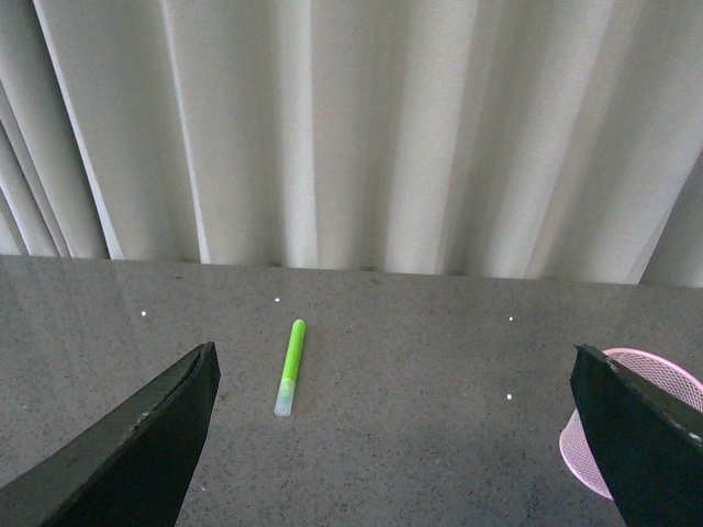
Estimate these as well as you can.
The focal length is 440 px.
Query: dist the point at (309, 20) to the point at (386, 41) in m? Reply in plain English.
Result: About 0.093 m.
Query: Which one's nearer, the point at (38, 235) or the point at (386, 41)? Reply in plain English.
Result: The closer one is the point at (386, 41).
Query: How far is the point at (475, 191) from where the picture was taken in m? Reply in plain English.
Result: The depth is 0.627 m.
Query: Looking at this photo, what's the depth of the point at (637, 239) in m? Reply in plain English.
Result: 0.628 m, roughly.
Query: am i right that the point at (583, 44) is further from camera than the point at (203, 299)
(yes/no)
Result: no
